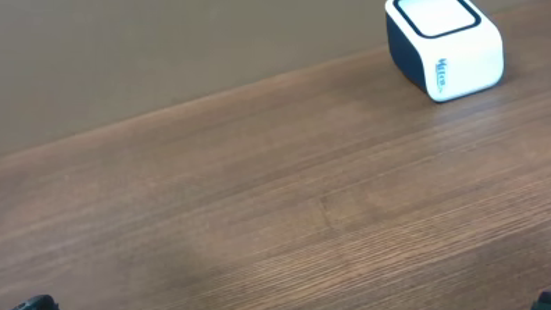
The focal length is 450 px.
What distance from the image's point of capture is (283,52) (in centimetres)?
60.7

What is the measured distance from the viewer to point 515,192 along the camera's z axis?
13.17 inches

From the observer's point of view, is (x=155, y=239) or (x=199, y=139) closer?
(x=155, y=239)

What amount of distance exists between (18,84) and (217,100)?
24.1 centimetres

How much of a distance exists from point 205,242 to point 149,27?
1.019 feet

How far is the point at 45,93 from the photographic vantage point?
22.76 inches

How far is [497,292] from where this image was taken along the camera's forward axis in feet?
0.88

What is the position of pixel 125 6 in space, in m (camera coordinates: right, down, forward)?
(-0.176, -0.176, 0.543)

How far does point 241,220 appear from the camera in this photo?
0.39 m

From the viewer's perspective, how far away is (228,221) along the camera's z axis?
1.270 feet

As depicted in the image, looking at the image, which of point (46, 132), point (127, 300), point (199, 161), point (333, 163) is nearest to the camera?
point (127, 300)

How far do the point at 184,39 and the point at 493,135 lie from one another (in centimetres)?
38.0

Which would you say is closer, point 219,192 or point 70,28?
point 219,192

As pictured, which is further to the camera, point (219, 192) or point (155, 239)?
point (219, 192)

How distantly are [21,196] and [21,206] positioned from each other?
2.1 cm

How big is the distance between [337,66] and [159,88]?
0.774ft

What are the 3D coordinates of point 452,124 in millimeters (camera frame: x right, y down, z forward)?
(172, -30, 427)

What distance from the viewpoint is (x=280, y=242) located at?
0.35 m

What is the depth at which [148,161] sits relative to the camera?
0.50 m

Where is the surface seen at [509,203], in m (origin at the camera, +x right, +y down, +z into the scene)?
(0.175, 0.036, 0.326)

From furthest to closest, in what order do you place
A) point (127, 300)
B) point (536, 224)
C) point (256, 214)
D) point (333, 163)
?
1. point (333, 163)
2. point (256, 214)
3. point (127, 300)
4. point (536, 224)

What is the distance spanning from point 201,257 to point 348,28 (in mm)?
388

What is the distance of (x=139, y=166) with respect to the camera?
1.642 ft
